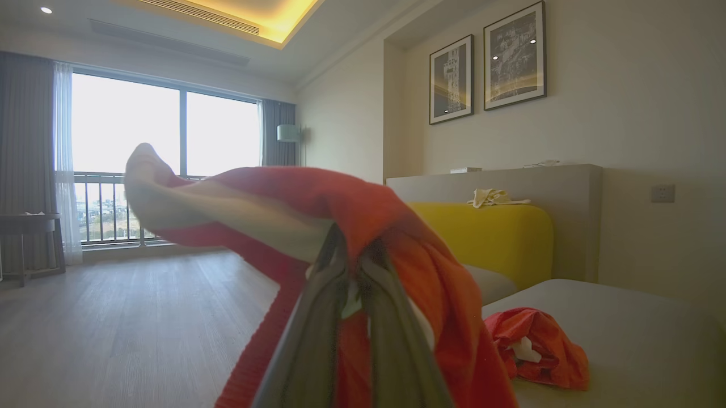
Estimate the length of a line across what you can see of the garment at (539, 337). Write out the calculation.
Physical span ≈ 12.4 cm
Edges: (531, 380), (544, 312)
Span in the image = √((544 − 531)² + (380 − 312)²) = 69 px
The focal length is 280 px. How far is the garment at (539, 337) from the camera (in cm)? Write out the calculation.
Depth = focal length × physical span ÷ span in the image = 280 × 12.4 ÷ 69 = 50.3 cm
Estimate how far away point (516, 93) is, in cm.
188.2
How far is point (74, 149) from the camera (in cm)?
265.5
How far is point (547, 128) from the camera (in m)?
1.73
